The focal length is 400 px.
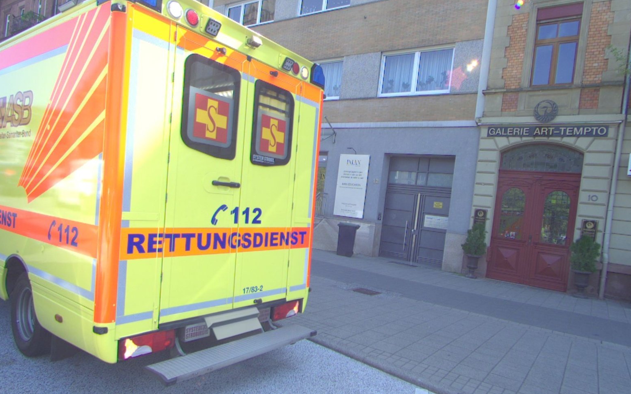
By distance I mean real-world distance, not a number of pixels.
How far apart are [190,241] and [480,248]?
10277mm

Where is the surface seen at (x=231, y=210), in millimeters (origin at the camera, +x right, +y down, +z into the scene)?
(-661, 106, 3236)

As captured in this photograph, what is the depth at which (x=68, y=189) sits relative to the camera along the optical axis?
284cm

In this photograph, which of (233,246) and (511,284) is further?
(511,284)

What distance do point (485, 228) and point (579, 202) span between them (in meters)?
2.48

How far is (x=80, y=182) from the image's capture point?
2.72 m

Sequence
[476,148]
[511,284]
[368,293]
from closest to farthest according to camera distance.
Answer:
[368,293] → [511,284] → [476,148]

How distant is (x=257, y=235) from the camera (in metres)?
3.54

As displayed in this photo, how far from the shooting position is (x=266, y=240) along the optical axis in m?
3.57

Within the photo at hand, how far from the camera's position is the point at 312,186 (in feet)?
13.2

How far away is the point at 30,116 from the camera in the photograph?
3523 mm

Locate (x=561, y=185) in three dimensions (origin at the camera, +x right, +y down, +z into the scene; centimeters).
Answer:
(688, -31, 1098)

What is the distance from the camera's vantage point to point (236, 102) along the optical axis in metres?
4.40

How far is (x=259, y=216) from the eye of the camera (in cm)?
352

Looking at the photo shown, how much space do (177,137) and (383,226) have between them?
40.1 ft

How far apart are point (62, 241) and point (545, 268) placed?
38.3 feet

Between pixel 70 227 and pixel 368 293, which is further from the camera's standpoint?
pixel 368 293

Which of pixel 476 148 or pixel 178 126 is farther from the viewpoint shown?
pixel 476 148

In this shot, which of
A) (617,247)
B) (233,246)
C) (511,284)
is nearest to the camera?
(233,246)

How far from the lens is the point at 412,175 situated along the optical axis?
14.1 m

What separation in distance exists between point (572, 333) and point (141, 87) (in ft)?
21.9

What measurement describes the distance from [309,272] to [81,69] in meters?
2.46

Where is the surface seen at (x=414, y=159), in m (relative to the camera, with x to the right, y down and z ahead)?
(3.49, -1.26, 14.09)
